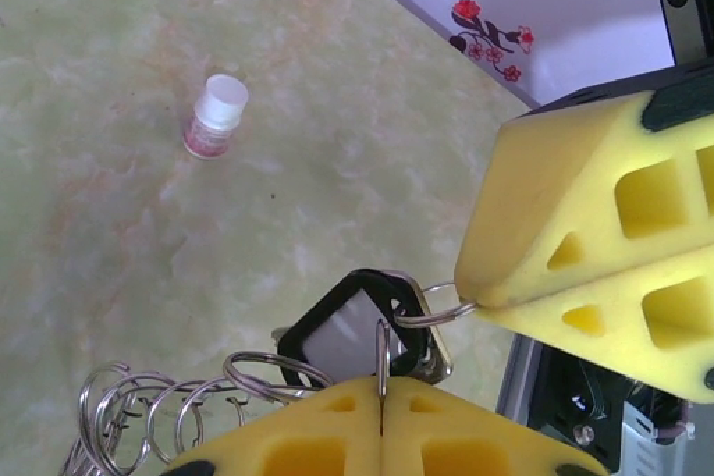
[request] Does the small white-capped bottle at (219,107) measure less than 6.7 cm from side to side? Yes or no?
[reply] Yes.
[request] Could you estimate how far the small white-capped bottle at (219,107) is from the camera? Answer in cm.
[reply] 32.0
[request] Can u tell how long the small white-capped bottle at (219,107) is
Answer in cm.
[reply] 5.6
